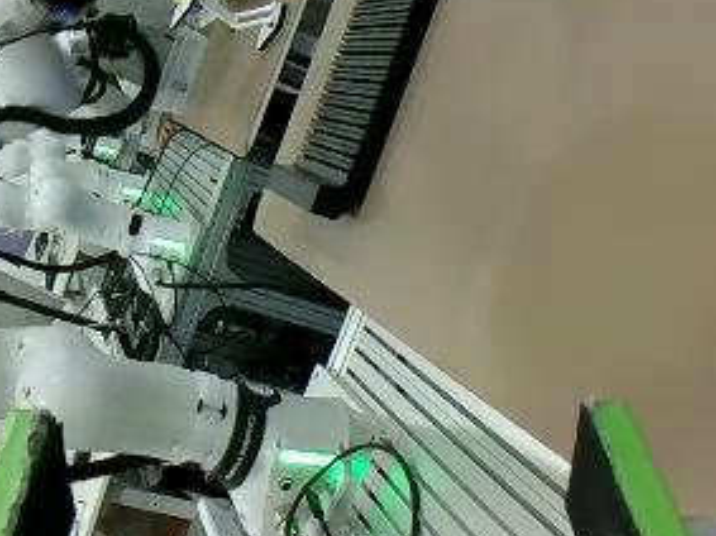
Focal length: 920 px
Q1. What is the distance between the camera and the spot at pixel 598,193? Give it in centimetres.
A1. Approx. 56.5 cm.

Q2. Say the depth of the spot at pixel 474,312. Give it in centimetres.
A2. Approx. 65.8 cm.

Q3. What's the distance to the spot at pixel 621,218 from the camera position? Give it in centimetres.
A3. Approx. 53.9 cm.

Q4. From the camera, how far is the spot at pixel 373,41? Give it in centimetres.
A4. Approx. 94.1 cm.

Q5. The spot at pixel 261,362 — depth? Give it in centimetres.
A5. Approx. 254.8 cm.

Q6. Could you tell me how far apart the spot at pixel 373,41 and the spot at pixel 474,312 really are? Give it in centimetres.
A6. Approx. 39.7 cm.

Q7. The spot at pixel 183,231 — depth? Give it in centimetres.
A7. Approx. 219.5 cm.

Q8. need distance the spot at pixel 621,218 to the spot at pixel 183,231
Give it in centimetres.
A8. Approx. 175.7 cm.

